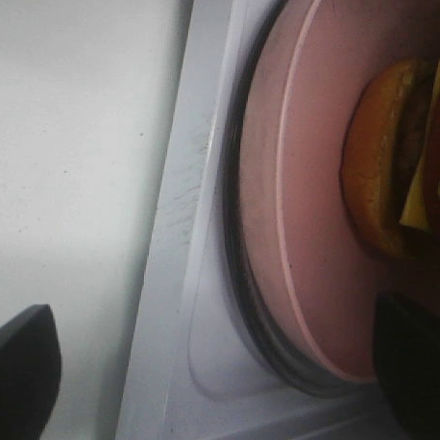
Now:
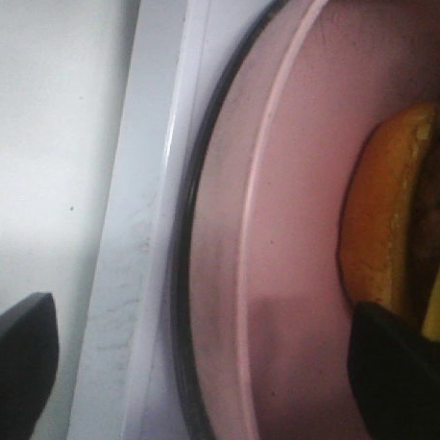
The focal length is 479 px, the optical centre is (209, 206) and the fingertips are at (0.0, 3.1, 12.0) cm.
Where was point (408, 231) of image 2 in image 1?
[394, 149]
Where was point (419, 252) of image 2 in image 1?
[401, 164]
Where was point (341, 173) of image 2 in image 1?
[345, 112]
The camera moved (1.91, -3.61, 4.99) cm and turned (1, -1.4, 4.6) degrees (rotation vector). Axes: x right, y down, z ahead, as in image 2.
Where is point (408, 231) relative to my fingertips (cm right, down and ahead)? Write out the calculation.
In image 1: (394, 149)
Lens distortion: small
With the camera's turn undone = (394, 149) rotated by (-1, 1.4, -4.6) degrees = (402, 142)
Shift in y = 142 - 231 = -89 px
Pixels from centre = 142 - 206 = -64 px
Depth = (focal length * move down - pixels from centre * move ahead) / shift = (479 * (-3.61) - (-64) * 4.99) / (-89) = (-1729.19 - (-319.36)) / (-89) = -1409.83 / (-89) = 15.8 cm
Right of the camera = (x - centre x) * depth / focal length = (408 - 209) * 15.8 / 479 = 6.6 cm
Down from the camera = (y - centre y) * depth / focal length = (231 - 206) * 15.8 / 479 = 0.8 cm
From the fingertips = (right, down, depth) - fingertips = (6.6, 0.8, 15.8) - (0.0, 3.1, 12.0) = (6.6, -2.3, 3.8) cm
Between the fingers? no
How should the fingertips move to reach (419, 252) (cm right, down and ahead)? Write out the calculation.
In image 1: (401, 164)
Lens distortion: small
With the camera's turn undone = (401, 164) rotated by (-1, 1.4, -4.6) degrees = (411, 156)
Shift in y = 156 - 252 = -96 px
Pixels from centre = 156 - 206 = -50 px
Depth = (focal length * move down - pixels from centre * move ahead) / shift = (479 * (-3.61) - (-50) * 4.99) / (-96) = (-1729.19 - (-249.5)) / (-96) = -1479.69 / (-96) = 15.4 cm
Right of the camera = (x - centre x) * depth / focal length = (419 - 209) * 15.4 / 479 = 6.8 cm
Down from the camera = (y - centre y) * depth / focal length = (252 - 206) * 15.4 / 479 = 1.5 cm
From the fingertips = (right, down, depth) - fingertips = (6.8, 1.5, 15.4) - (0.0, 3.1, 12.0) = (6.8, -1.6, 3.4) cm
Between the fingers? no
